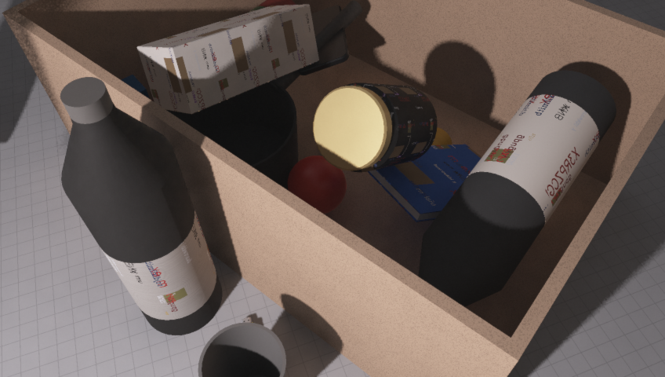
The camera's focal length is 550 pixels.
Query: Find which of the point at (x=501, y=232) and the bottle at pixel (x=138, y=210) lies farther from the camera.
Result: point at (x=501, y=232)
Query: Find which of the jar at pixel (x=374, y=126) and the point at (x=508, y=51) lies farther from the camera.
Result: point at (x=508, y=51)
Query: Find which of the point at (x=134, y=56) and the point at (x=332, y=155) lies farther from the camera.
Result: point at (x=134, y=56)
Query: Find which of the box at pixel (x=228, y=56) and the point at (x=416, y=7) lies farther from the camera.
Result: point at (x=416, y=7)
